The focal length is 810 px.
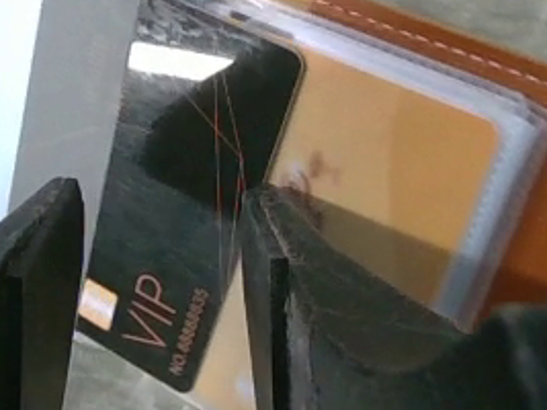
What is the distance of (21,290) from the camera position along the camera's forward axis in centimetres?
9.9

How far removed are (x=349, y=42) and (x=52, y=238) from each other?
58 millimetres

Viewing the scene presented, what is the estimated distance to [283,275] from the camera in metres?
0.099

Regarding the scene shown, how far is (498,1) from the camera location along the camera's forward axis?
0.126 meters

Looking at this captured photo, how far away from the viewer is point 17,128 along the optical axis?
17.8 centimetres

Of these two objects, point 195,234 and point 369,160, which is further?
point 195,234

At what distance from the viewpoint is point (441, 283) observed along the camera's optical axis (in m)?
0.145

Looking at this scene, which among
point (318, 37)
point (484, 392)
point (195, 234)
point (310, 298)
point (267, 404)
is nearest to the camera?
point (484, 392)

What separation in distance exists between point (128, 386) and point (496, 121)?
0.397 ft

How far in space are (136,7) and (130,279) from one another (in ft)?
0.196

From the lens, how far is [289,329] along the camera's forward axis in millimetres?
90

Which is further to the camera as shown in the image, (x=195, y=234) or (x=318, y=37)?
(x=195, y=234)

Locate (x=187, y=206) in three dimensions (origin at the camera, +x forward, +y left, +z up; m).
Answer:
(0.161, 0.017, 0.000)

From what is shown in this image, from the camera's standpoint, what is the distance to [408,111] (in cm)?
13.5

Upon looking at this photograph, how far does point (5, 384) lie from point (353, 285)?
0.135 feet

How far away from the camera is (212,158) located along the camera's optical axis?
6.08 inches

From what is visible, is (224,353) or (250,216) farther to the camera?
(224,353)

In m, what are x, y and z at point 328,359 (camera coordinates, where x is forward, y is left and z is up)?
(0.068, -0.004, -0.012)

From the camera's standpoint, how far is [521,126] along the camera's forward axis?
5.06 inches

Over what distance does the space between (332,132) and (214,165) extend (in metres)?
0.026

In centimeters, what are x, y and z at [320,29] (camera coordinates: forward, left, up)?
(13.7, -0.8, 3.0)

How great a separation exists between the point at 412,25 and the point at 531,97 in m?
0.022

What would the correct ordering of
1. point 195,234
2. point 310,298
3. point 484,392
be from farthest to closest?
point 195,234
point 310,298
point 484,392
